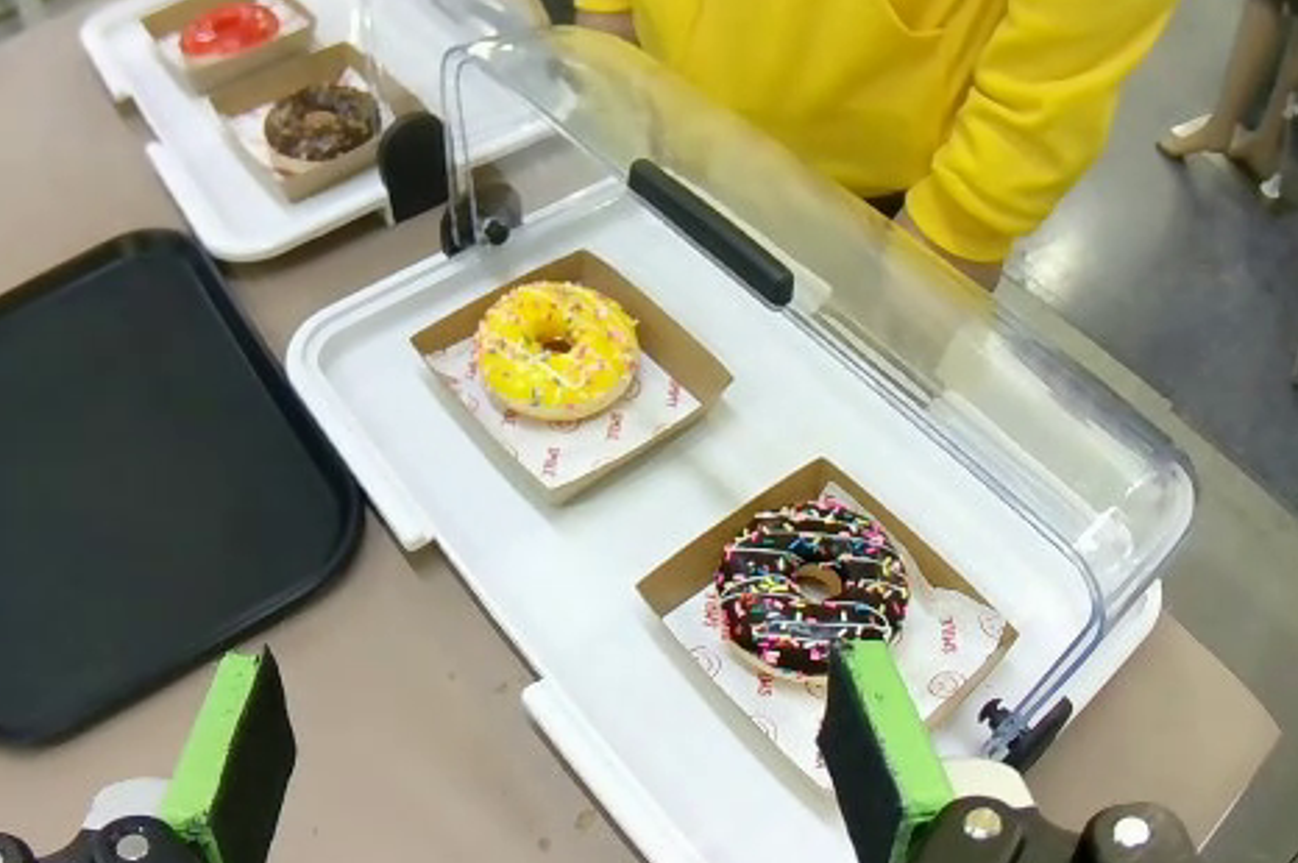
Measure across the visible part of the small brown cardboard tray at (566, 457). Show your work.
Physical size: about 13.4 cm
Opposite edges: (475, 432), (658, 310)
Apparent size = sqrt((658 - 475)^2 + (432 - 310)^2) = 220 px
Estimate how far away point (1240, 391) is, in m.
1.57
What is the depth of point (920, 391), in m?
0.38
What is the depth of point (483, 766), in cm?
45.6
